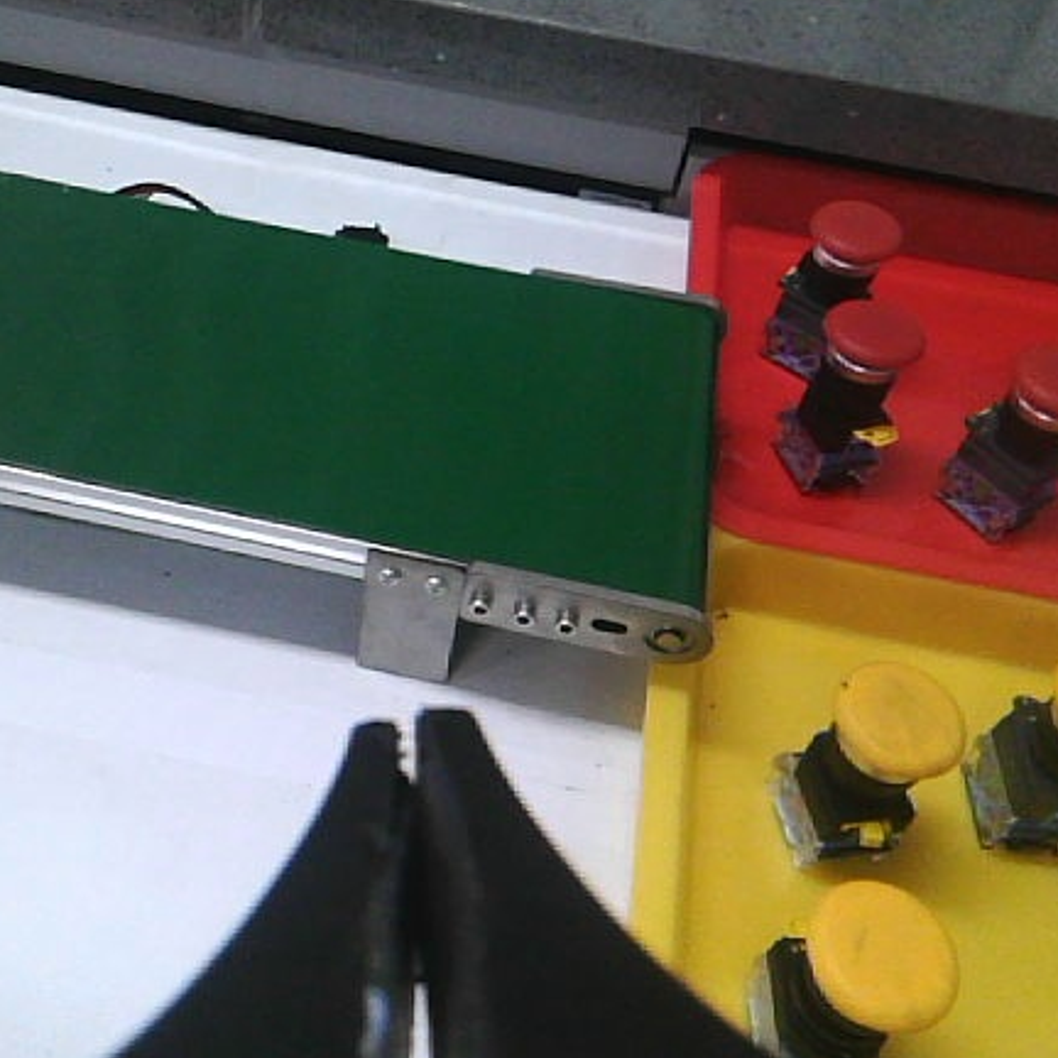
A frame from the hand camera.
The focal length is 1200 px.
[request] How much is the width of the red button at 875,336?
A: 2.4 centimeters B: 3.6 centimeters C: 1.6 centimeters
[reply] B
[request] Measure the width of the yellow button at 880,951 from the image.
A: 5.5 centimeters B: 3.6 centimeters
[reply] B
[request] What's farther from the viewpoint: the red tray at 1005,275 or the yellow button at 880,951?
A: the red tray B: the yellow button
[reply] A
